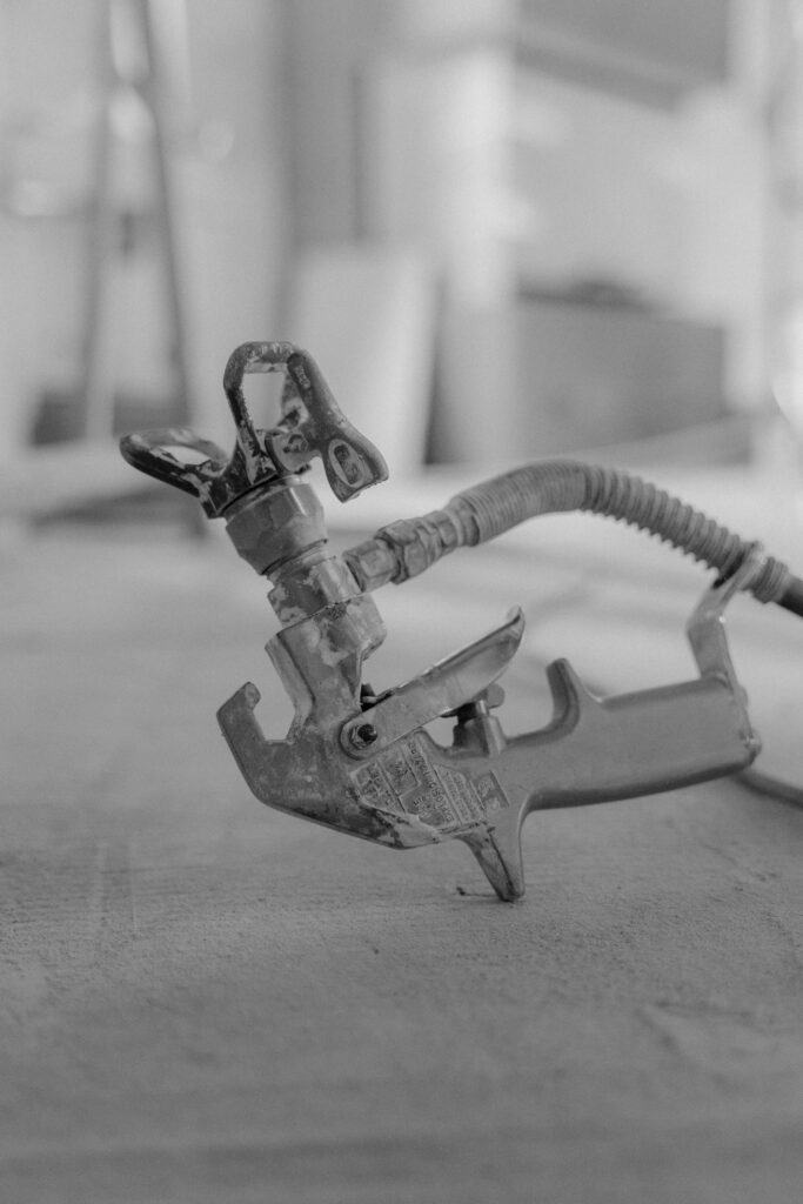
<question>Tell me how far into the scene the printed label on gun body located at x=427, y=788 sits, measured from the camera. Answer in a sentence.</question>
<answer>Along the camera's viewing axis, the printed label on gun body located at x=427, y=788 is 23.0 in out.</answer>
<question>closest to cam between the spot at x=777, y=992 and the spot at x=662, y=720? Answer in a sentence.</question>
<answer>Of the two, the spot at x=777, y=992 and the spot at x=662, y=720, the one nearest the camera is the spot at x=777, y=992.</answer>
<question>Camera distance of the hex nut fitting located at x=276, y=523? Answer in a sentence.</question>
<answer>Seen from the camera, the hex nut fitting located at x=276, y=523 lies at a depth of 22.8 in.</answer>
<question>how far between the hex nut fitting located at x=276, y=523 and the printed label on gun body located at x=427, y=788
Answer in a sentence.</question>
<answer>distance from the hex nut fitting located at x=276, y=523 to the printed label on gun body located at x=427, y=788 is roughly 3.8 in</answer>
